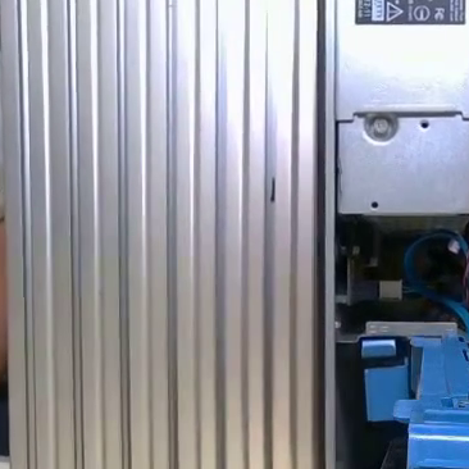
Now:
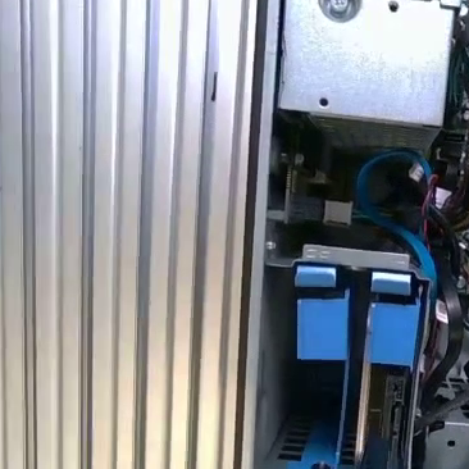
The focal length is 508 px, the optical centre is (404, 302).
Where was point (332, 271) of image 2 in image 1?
[392, 342]
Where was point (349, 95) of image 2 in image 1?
[394, 197]
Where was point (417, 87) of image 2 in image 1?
[449, 184]
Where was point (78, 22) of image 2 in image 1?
[162, 152]
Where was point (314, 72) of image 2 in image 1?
[365, 182]
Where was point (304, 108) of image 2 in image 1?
[359, 211]
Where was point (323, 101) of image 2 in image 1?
[374, 204]
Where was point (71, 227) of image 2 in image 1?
[158, 321]
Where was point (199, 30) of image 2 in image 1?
[258, 145]
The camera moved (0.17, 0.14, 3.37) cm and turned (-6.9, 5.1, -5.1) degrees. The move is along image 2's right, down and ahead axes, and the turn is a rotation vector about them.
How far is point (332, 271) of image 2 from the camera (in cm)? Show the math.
Match in image 1: (392, 342)
Lens distortion: small
Without the rotation = (392, 342) rotated by (6.9, -5.1, 5.1) degrees = (346, 278)
Shift in x = 346 - 332 = 14 px
Pixels from centre = 346 - 404 = -58 px
Depth = (focal length × move right - pixels from centre × move ahead) / shift = (508 × 0.17 - (-58) × 3.37) / 14 = (86.36 - (-195.46)) / 14 = 281.82 / 14 = 20.1 cm
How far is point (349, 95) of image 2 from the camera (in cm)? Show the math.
Match in image 1: (394, 197)
Lens distortion: small
Without the rotation = (394, 197) rotated by (6.9, -5.1, 5.1) degrees = (360, 128)
Shift in y = 128 - 95 = 33 px
Pixels from centre = 128 - 302 = -174 px
Depth = (focal length × move down - pixels from centre × move ahead) / shift = (508 × 0.14 - (-174) × 3.37) / 33 = (71.12 - (-586.38)) / 33 = 657.5 / 33 = 19.9 cm
